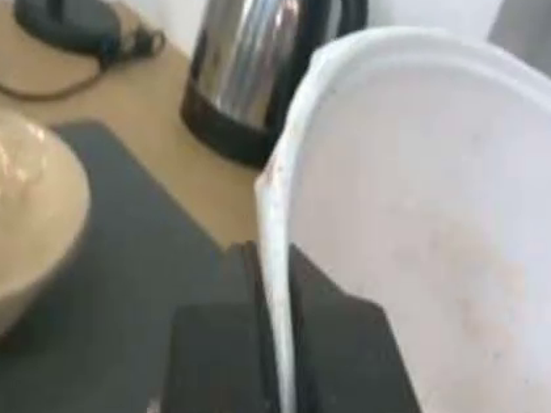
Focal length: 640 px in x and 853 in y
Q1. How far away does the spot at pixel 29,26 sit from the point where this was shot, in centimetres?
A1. It's about 83.7cm away.

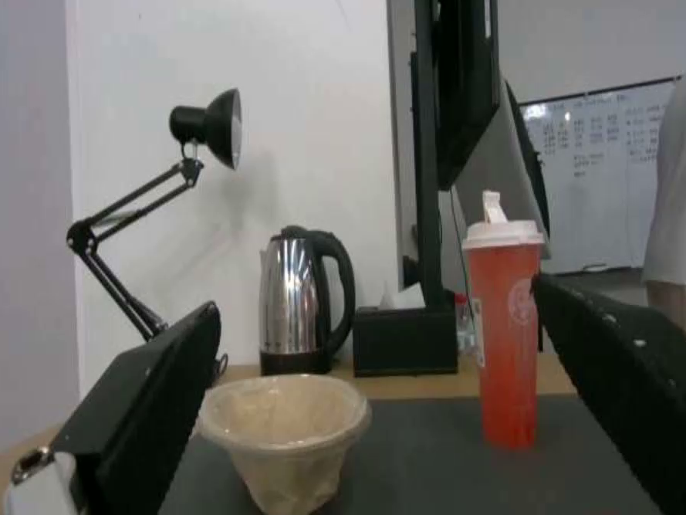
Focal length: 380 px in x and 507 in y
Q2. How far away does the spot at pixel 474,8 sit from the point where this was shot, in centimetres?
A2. It's about 82.0cm away.

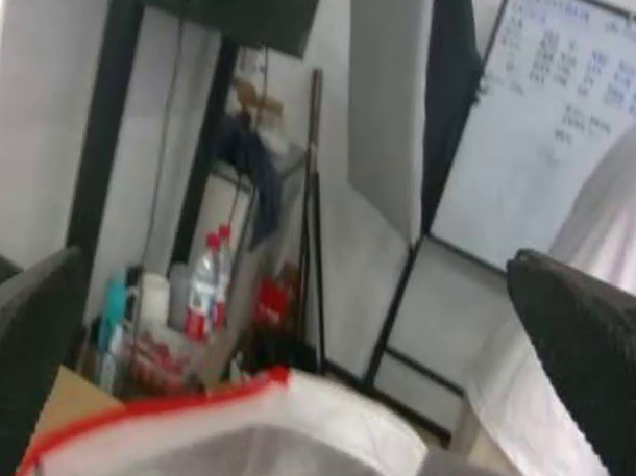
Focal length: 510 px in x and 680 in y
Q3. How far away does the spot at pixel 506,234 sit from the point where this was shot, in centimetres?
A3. It's about 248.6cm away.

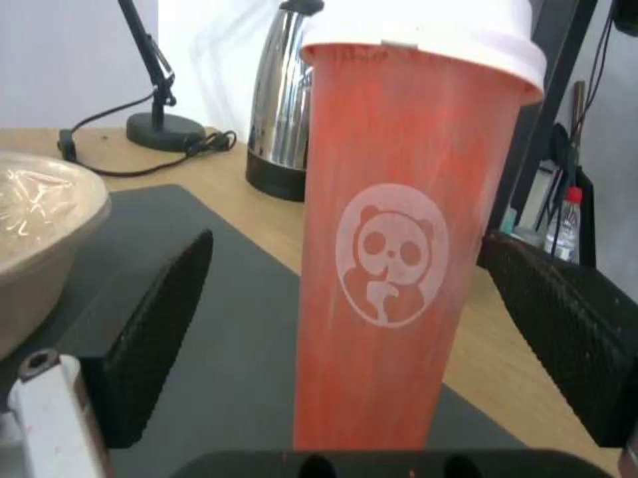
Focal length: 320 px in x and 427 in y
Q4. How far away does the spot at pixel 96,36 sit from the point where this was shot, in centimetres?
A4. It's about 85.6cm away.

